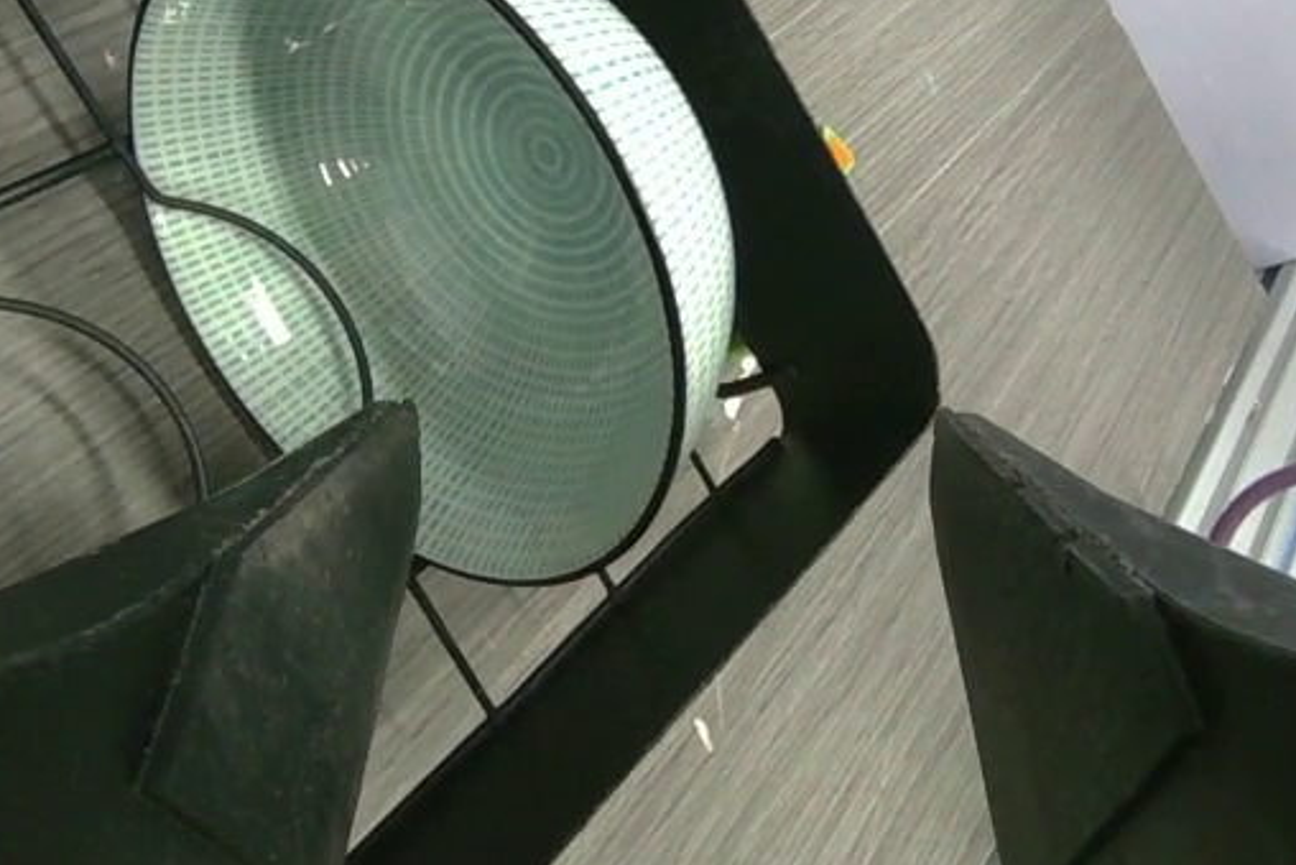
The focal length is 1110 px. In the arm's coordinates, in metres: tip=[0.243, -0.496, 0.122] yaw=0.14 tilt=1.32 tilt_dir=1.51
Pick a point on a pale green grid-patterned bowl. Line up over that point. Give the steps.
Pale green grid-patterned bowl: at (401, 95)
Going straight down, the gripper lands at: (672, 440)
Offset right in the image: about -0.028 m
Offset up in the image: about 0.062 m
Image right, in the arm's axes = (cos(yaw), sin(yaw)) = (cos(0.14), sin(0.14)) = (0.990, 0.140)
Image up, in the arm's axes = (-sin(yaw), cos(yaw)) = (-0.140, 0.990)
Move = offset right * image right + offset up * image up = -0.028 * (0.990, 0.140) + 0.062 * (-0.140, 0.990) = (-0.036, 0.057) m
Target = tip + move = (0.243, -0.496) + (-0.036, 0.057) = (0.207, -0.439) m
Distance to move = sqrt((-0.036)^2 + 0.057^2) = 0.067 m
Lined up before moving (within 0.02 m)? 0.067 >= 0.02, so no
